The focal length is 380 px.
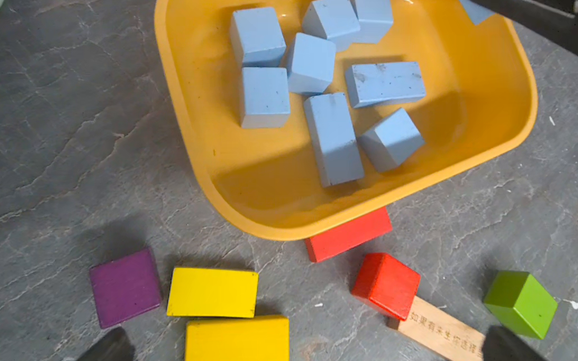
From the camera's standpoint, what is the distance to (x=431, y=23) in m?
0.312

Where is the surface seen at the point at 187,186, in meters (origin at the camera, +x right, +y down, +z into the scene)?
(-0.065, 0.002, 0.251)

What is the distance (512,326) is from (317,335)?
0.148 meters

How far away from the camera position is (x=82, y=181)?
236 mm

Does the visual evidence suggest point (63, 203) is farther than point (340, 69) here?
No

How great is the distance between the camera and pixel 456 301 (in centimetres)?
28.8

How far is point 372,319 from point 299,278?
58 millimetres

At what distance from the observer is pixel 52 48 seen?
240 millimetres

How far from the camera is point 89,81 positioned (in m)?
0.243

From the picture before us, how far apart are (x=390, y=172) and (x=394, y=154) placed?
0.025 meters

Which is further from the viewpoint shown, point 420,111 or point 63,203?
point 420,111

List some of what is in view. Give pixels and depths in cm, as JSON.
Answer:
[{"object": "green cube", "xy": [520, 306], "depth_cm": 26.7}, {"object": "purple cube", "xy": [125, 288], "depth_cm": 20.8}, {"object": "red cube", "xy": [384, 283], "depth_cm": 24.4}, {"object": "red brick", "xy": [347, 239], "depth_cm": 25.8}]

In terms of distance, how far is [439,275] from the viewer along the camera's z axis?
288mm

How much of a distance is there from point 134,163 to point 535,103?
0.898ft

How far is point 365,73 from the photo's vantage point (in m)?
0.277

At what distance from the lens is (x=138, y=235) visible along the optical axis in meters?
0.240

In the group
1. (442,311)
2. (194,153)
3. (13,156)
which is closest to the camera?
(194,153)

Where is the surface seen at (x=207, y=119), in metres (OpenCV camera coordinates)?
(-0.055, -0.040, 0.257)
